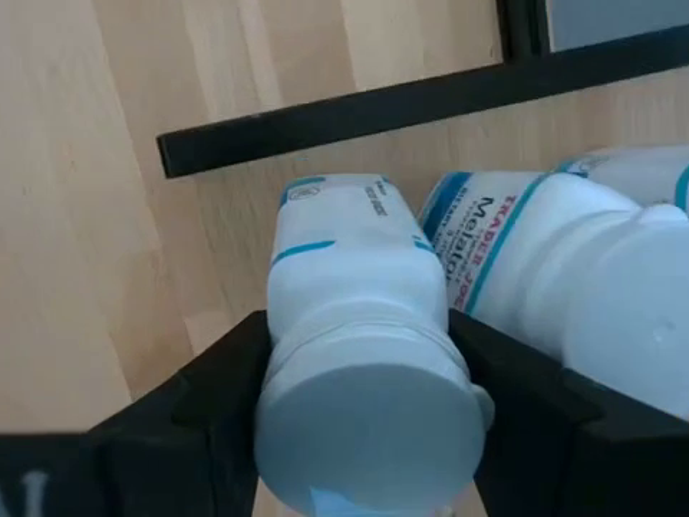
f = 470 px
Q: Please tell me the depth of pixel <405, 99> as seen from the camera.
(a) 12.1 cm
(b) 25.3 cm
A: a
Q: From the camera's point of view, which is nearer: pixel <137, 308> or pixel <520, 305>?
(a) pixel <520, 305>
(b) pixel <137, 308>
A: a
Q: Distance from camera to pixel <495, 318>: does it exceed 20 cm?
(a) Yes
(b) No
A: b
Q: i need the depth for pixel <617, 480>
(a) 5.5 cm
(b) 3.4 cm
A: a
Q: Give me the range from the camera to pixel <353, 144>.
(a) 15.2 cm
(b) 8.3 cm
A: a
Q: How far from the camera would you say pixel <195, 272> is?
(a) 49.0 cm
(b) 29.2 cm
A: b
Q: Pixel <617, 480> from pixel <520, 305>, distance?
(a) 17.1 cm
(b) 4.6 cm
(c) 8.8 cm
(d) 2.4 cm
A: b
